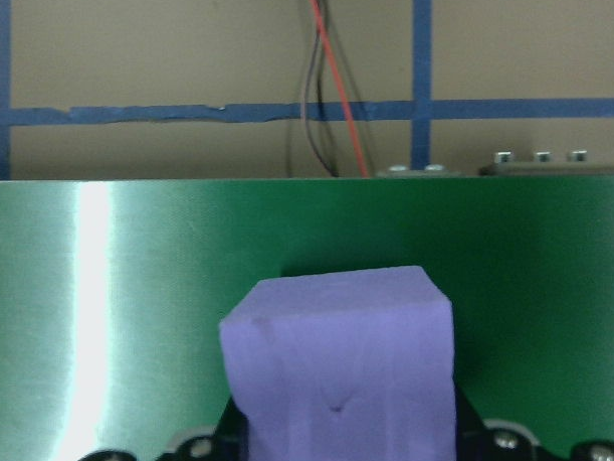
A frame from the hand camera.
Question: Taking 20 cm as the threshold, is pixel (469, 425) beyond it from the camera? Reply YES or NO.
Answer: NO

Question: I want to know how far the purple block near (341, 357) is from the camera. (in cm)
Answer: About 12.8 cm

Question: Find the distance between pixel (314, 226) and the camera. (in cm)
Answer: About 18.8 cm

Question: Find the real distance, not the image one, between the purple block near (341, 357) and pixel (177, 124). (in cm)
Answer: About 18.3 cm

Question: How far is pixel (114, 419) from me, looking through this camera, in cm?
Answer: About 19.5 cm

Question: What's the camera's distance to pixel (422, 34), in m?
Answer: About 0.252 m

